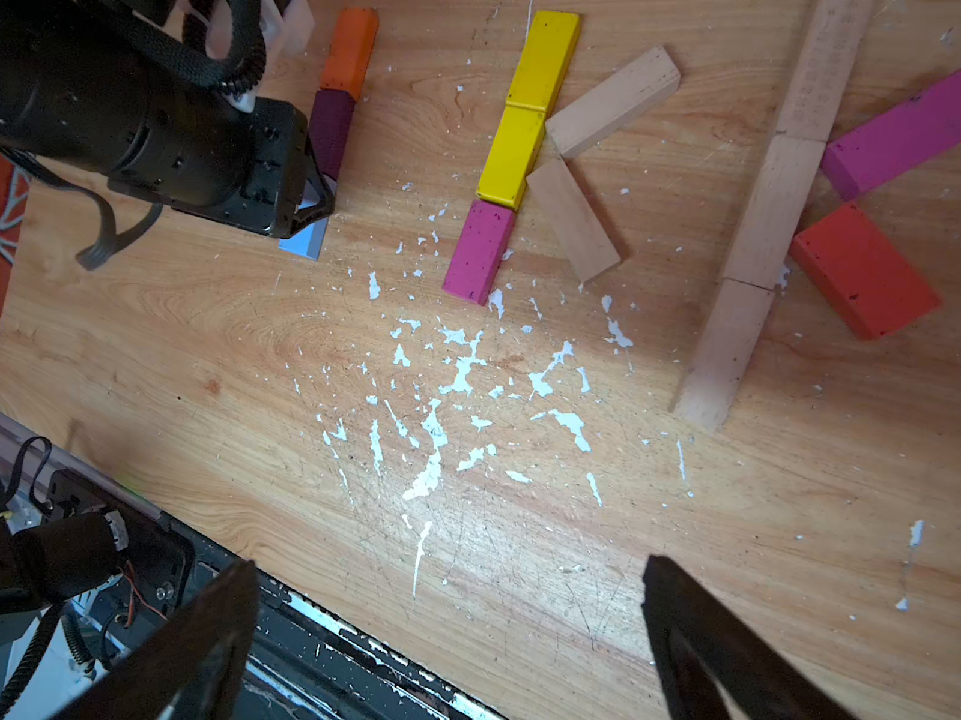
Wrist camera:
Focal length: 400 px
**Question:** Is the magenta block seen at column 477, row 252 rightward of where the gripper currently is? (Y/N)
**Answer:** Y

**Question:** Is the red block seen at column 864, row 270 right of the gripper or left of it? Use a full sentence.
**Answer:** Measured against the claw, the red block seen at column 864, row 270 lies right.

**Question:** How far does the hand have to reach forward to get level with the magenta block seen at column 477, row 252? I need it in inches. Round it. Use a full sentence.
**Answer:** Along the gripper's pointing direction, the magenta block seen at column 477, row 252 lies ahead of the fingertips by 8 inches.

**Question:** Gripper-frame vertical error to the magenta block seen at column 477, row 252? I need it in inches. Round it. Use a full sentence.
**Answer:** Looking through the wrist camera, the vertical separation between the gripper's forward line and the magenta block seen at column 477, row 252 is 1 inch up.

